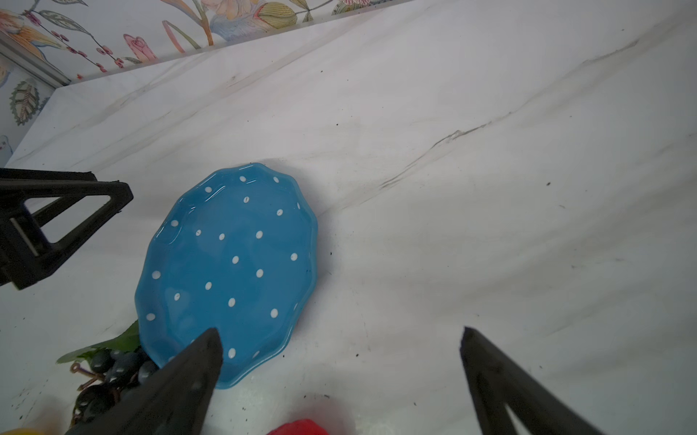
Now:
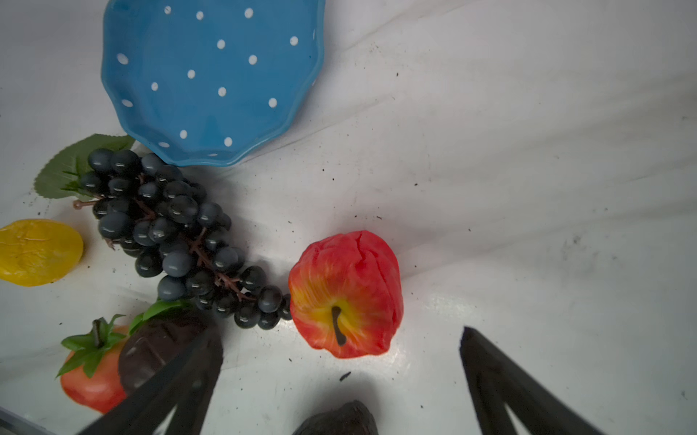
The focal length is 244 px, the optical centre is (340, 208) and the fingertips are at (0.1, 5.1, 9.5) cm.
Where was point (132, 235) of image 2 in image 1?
out of view
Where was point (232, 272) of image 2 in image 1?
out of view
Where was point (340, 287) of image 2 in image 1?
out of view
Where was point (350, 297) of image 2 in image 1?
out of view
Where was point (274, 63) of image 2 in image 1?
[277, 275]
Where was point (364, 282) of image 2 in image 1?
out of view
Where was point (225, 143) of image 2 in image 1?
[229, 355]
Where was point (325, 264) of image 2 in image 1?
out of view
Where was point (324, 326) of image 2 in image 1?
out of view
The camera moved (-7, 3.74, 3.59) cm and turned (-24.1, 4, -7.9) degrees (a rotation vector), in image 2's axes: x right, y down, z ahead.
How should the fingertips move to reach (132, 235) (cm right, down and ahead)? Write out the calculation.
Match in image 1: out of view, so can't triangulate
Estimated depth ≈ 17.8 cm
Right of the camera ≈ -15.2 cm
Down from the camera ≈ 1.8 cm
From the fingertips = (right, down, depth) - fingertips = (-15.2, 1.8, 17.8) - (0.1, 5.1, 9.5) = (-15.3, -3.3, 8.3) cm
Between the fingers? no
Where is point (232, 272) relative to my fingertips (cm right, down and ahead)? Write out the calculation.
Match in image 1: out of view, so can't triangulate
Estimated depth ≈ 19.7 cm
Right of the camera ≈ -8.8 cm
Down from the camera ≈ 4.8 cm
From the fingertips = (right, down, depth) - fingertips = (-8.8, 4.8, 19.7) - (0.1, 5.1, 9.5) = (-8.9, -0.3, 10.2) cm
Between the fingers? no
